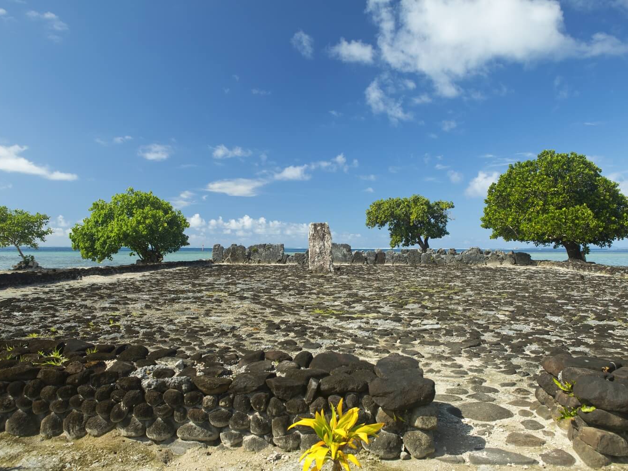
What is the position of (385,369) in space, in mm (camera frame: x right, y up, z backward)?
(717, -1351, -4000)

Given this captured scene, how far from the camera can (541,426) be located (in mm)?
3717

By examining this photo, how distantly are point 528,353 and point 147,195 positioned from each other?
1118 inches

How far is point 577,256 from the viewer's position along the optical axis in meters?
27.0

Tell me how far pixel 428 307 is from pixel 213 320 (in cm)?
536

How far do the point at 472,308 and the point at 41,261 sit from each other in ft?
213

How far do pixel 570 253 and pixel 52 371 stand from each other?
30703 millimetres

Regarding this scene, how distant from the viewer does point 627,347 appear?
6210 millimetres

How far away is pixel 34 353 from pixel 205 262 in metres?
27.2

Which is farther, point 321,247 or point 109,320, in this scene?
point 321,247

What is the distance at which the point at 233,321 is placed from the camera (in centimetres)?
840

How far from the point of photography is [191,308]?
10.1m

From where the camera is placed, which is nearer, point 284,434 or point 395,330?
point 284,434

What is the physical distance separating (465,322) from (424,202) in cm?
3628

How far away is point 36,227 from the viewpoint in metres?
29.1

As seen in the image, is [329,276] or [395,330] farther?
[329,276]

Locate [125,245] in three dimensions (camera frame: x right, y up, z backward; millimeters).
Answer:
(-12384, -649, -26316)

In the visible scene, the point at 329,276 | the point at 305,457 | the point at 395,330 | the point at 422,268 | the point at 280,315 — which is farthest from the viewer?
the point at 422,268

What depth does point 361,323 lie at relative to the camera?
8177mm

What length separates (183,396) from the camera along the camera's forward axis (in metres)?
3.84

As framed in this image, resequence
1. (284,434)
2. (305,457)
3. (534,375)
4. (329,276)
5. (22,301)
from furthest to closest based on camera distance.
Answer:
(329,276) → (22,301) → (534,375) → (284,434) → (305,457)

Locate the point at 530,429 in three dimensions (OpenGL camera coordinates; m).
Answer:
(2.01, -1.81, -3.68)

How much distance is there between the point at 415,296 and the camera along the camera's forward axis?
12428mm
